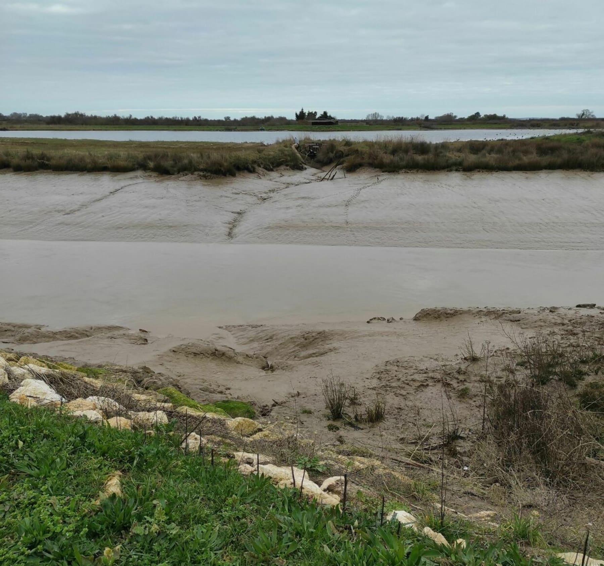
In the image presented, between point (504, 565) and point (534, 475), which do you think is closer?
point (504, 565)

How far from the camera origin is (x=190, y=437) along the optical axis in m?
4.33

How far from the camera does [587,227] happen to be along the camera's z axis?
1614cm

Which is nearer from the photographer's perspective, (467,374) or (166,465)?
(166,465)

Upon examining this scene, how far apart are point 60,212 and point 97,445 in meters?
16.6

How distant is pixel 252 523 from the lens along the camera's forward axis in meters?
3.12

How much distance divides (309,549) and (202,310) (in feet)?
23.2

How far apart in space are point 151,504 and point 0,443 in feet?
4.32

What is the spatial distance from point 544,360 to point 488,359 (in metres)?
0.69

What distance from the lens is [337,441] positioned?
514cm

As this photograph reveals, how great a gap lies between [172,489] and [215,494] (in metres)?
0.27

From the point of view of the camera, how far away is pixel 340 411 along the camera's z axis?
5672 mm

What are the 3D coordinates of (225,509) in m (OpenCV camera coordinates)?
(-0.46, 1.37, 3.20)

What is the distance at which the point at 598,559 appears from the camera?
10.0 ft

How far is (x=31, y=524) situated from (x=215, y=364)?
4.60m

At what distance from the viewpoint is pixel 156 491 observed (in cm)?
330

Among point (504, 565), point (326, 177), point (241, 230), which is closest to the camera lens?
point (504, 565)

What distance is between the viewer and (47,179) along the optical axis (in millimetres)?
23844

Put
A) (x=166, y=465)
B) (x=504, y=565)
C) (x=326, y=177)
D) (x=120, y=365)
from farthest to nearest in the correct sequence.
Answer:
(x=326, y=177) → (x=120, y=365) → (x=166, y=465) → (x=504, y=565)

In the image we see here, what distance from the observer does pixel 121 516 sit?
3000mm

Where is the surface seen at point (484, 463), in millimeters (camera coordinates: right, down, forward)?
(1579, 1564, 4562)

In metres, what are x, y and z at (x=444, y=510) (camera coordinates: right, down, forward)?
(0.97, 1.55, 3.60)

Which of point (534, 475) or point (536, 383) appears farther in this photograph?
point (536, 383)
